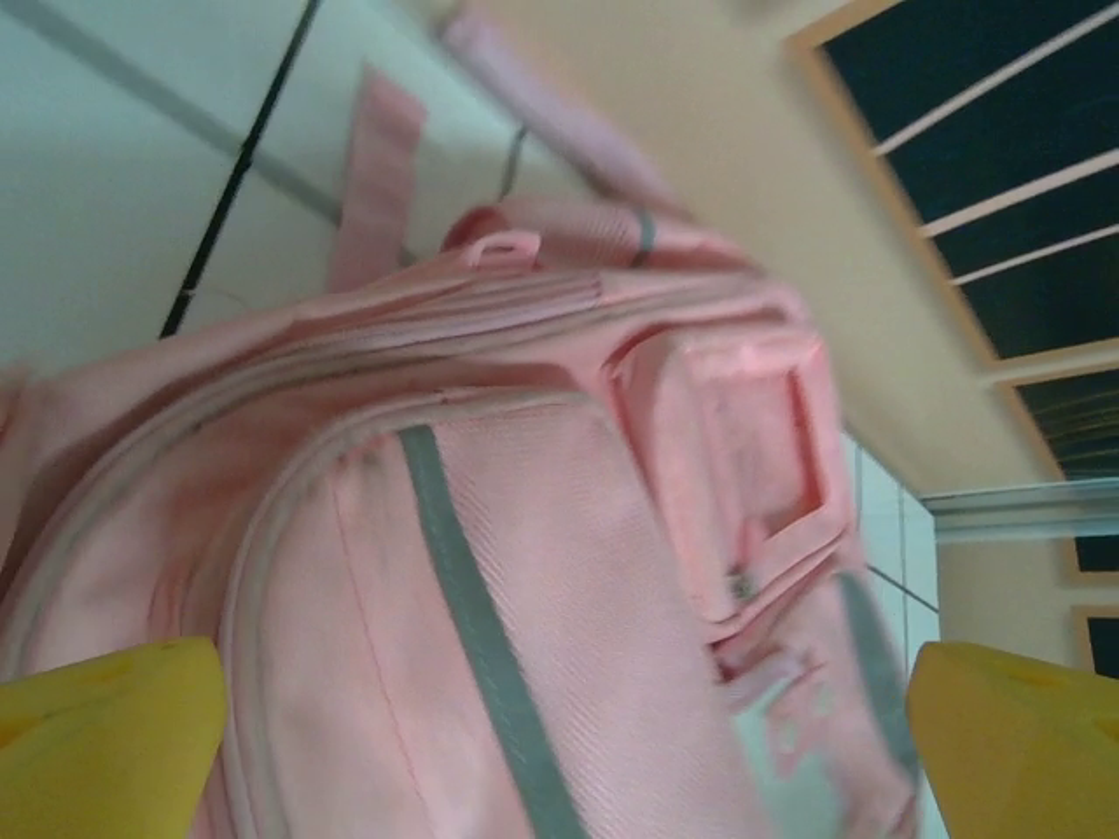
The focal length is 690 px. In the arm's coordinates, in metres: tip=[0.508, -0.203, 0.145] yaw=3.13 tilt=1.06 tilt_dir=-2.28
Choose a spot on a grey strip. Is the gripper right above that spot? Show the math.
Grey strip: at (444, 537)
Spot straight below the gripper: (327, 657)
Offset right in the image ≈ 0.024 m
Offset up in the image ≈ 0.024 m
Image right, in the arm's axes = (cos(yaw), sin(yaw)) = (cos(3.13), sin(3.13)) = (-1.000, 0.012)
Image up, in the arm's axes = (-sin(yaw), cos(yaw)) = (-0.012, -1.000)
Move = offset right * image right + offset up * image up = 0.024 * (-1.000, 0.012) + 0.024 * (-0.012, -1.000) = (-0.024, -0.024) m
New position = tip + move = (0.508, -0.203) + (-0.024, -0.024) = (0.484, -0.227) m
Distance to move = sqrt((-0.024)^2 + (-0.024)^2) = 0.034 m
Lined up (within 0.02 m)? 0.034 >= 0.02, so no
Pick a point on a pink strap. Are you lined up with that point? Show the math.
Pink strap: at (390, 117)
Spot straight below the gripper: (327, 657)
Offset right in the image ≈ 0.049 m
Offset up in the image ≈ 0.191 m
Image right, in the arm's axes = (cos(yaw), sin(yaw)) = (cos(3.13), sin(3.13)) = (-1.000, 0.012)
Image up, in the arm's axes = (-sin(yaw), cos(yaw)) = (-0.012, -1.000)
Move = offset right * image right + offset up * image up = 0.049 * (-1.000, 0.012) + 0.191 * (-0.012, -1.000) = (-0.051, -0.190) m
New position = tip + move = (0.508, -0.203) + (-0.051, -0.190) = (0.457, -0.393) m
Distance to move = sqrt((-0.051)^2 + (-0.190)^2) = 0.197 m
Lined up (within 0.02 m)? 0.197 >= 0.02, so no
